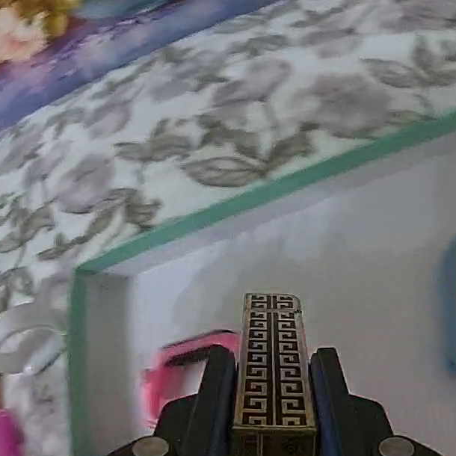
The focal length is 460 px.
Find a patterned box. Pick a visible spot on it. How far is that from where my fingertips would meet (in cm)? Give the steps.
Where the fingertips would meet: at (269, 366), depth ≈ 12.9 cm
Patterned box: at (275, 379), depth ≈ 10.6 cm
Forward = object depth - fingertip depth = 10.6 - 12.9 = -2.3 cm
Right of the fingertips ≈ 0.1 cm
Down from the fingertips ≈ -0.3 cm
Straight-line distance = √(forward² + right² + down²) = √((-2.3)² + 0.1² + (-0.3)²) = 2.3 cm
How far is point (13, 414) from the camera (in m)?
0.275
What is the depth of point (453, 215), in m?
0.239
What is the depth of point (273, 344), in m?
0.122
